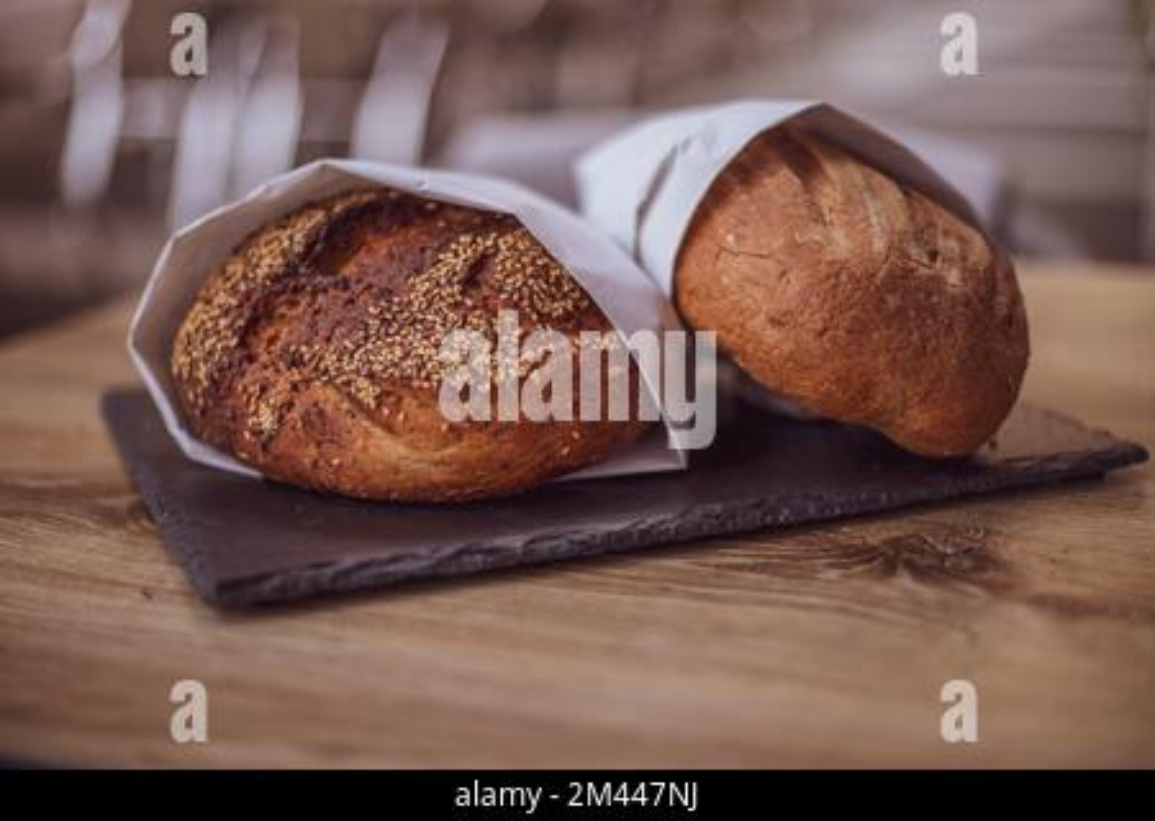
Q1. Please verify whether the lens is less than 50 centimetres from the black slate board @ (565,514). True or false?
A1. false

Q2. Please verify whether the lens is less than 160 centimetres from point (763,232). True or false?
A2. true

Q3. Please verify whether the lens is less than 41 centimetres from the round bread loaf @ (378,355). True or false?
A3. false

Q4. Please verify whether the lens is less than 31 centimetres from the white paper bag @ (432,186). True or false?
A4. false

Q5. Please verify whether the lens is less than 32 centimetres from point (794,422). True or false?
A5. false

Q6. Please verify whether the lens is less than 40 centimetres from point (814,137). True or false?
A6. false

